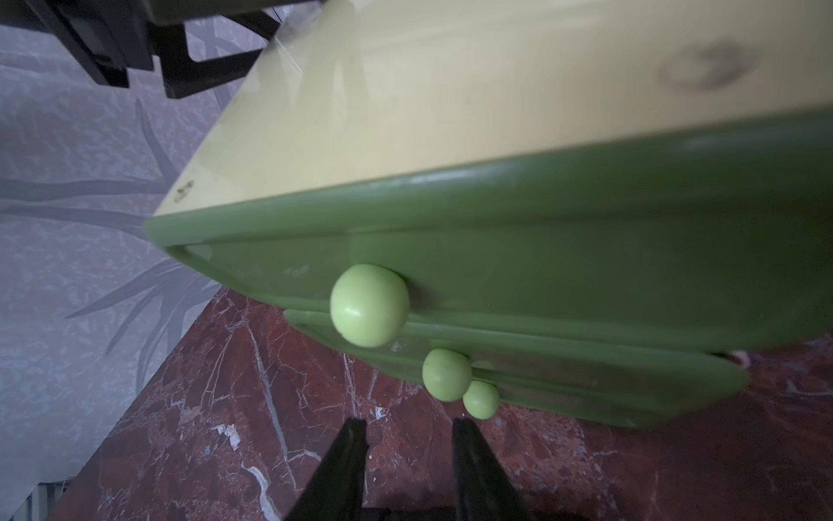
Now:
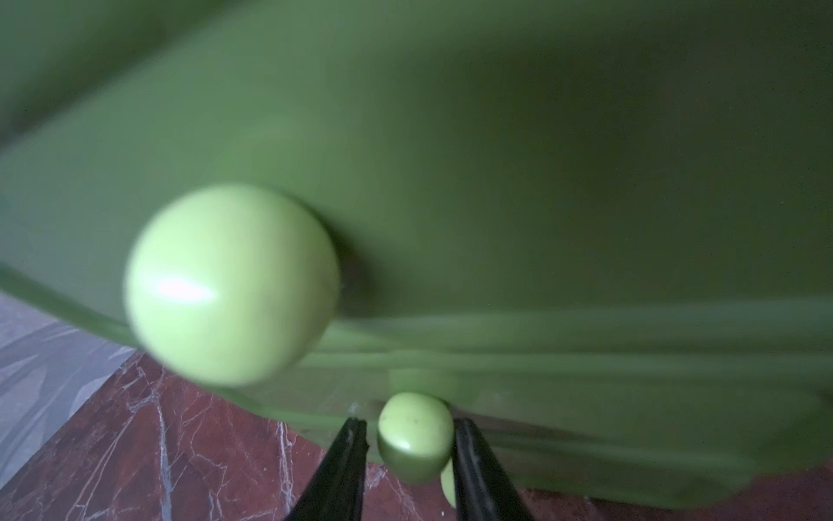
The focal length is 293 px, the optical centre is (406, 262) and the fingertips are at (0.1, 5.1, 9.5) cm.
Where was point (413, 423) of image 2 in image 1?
[445, 368]
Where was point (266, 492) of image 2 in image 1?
[337, 392]
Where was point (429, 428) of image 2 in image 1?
[455, 371]
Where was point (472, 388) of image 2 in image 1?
[482, 344]
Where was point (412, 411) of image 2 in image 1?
[444, 361]
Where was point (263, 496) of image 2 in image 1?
[335, 394]
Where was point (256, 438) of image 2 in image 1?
[325, 356]
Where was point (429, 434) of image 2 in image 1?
[455, 375]
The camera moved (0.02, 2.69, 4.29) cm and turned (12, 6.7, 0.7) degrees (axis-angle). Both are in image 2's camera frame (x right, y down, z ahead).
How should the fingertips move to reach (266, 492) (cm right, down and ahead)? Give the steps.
Match in image 1: (337, 392)
Lens distortion: small
Corrected for the turn = (337, 392) rotated by (-12, -6.7, -0.7) degrees = (290, 483)
Disparity in x = 290 - 266 = 24 px
Pixels from centre = 290 - 406 = -116 px
Depth = (focal length * move right - pixels from centre * move ahead) / disparity = (293 * 0.02 - (-116) * 4.29) / 24 = (5.86 - (-497.64)) / 24 = 503.5 / 24 = 21.0 cm
Right of the camera ≈ -10.1 cm
Down from the camera ≈ 15.4 cm
From the fingertips = (right, down, depth) - fingertips = (-10.1, 15.4, 21.0) - (0.1, 5.1, 9.5) = (-10.2, 10.3, 11.5) cm
Is that point where the fingertips would close? no
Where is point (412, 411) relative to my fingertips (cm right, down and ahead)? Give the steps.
Match in image 1: (444, 361)
Lens distortion: small, but non-square pixels can throw off triangulation
Depth by eye ≈ 8.3 cm
Right of the camera ≈ 0.2 cm
Down from the camera ≈ 3.9 cm
From the fingertips = (right, down, depth) - fingertips = (0.2, 3.9, 8.3) - (0.1, 5.1, 9.5) = (0.1, -1.2, -1.2) cm
Is that point where the fingertips would close? maybe
